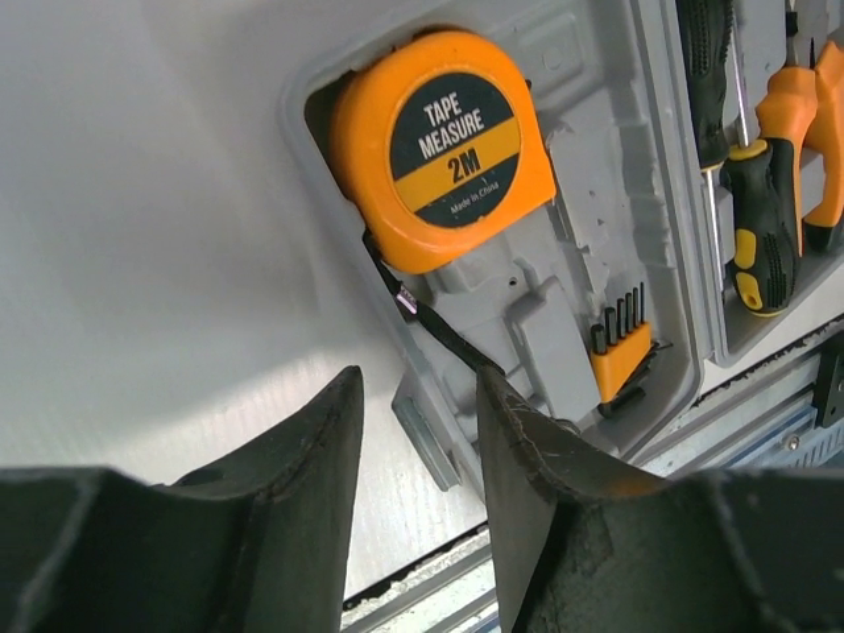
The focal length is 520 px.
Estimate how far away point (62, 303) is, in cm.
12.5
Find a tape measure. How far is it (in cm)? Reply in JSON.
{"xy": [438, 157], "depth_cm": 13.5}
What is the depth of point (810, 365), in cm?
34.7
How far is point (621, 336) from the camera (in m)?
0.219
